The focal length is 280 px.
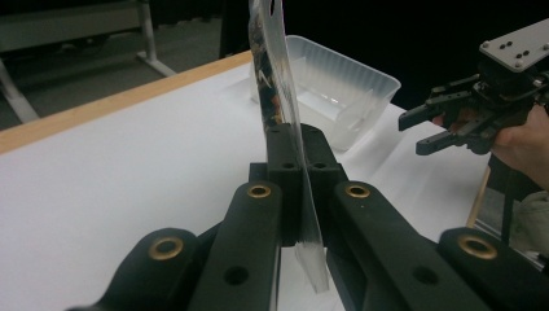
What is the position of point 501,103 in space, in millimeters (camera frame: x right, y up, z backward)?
(261, 61, -321)

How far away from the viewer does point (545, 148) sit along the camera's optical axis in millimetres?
322

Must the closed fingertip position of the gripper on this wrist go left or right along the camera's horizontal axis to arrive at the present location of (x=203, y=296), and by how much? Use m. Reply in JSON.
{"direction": "left", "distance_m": 0.017}

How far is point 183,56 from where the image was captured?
2022mm

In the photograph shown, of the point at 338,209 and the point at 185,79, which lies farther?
the point at 185,79

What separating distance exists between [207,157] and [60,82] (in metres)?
1.702

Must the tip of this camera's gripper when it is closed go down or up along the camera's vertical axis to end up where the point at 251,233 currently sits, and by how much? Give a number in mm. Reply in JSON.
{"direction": "down", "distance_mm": 22}

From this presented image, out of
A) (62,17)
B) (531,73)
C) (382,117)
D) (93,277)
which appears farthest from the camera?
(62,17)

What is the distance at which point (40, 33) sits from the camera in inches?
53.88

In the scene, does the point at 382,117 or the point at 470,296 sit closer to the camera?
the point at 470,296

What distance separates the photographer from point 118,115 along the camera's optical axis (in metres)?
0.442

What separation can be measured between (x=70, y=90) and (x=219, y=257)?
192.6 cm

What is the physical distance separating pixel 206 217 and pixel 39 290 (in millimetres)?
161

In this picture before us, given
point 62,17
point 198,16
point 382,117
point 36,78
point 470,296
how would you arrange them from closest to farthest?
1. point 470,296
2. point 382,117
3. point 62,17
4. point 36,78
5. point 198,16

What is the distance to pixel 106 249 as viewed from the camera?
287 mm

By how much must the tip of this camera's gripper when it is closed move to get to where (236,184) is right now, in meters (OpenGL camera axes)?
(-0.056, -0.043, -0.269)

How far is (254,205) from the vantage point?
0.072m

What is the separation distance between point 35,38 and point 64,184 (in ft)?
4.935

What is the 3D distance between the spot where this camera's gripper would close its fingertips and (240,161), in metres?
0.308

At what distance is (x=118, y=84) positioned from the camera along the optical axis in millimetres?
1671

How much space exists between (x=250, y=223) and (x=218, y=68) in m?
0.622

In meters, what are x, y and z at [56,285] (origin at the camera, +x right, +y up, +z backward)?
(-0.200, -0.119, -0.255)

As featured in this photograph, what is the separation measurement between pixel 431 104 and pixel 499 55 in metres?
0.083

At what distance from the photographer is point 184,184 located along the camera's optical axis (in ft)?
1.192

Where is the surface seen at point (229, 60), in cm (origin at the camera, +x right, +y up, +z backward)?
(-10.8, 23.0, -67.8)

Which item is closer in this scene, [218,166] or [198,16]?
[218,166]

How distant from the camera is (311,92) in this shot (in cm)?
57.0
